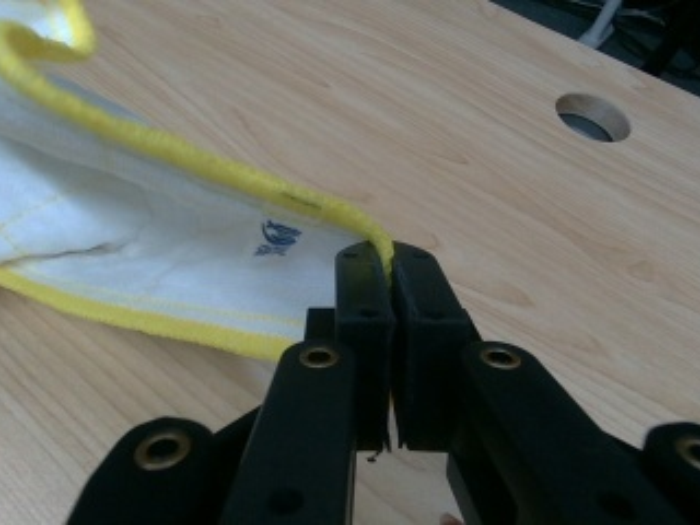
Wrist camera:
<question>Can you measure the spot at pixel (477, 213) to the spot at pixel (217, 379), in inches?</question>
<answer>6.0</answer>
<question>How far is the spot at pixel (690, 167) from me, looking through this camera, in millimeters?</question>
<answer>298</answer>
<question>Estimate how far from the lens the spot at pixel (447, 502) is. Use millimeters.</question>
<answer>167</answer>
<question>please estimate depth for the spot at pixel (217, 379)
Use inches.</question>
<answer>7.1</answer>
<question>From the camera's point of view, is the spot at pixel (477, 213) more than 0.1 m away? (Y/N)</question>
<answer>Y</answer>
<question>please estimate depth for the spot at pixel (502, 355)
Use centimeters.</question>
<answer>7.4</answer>
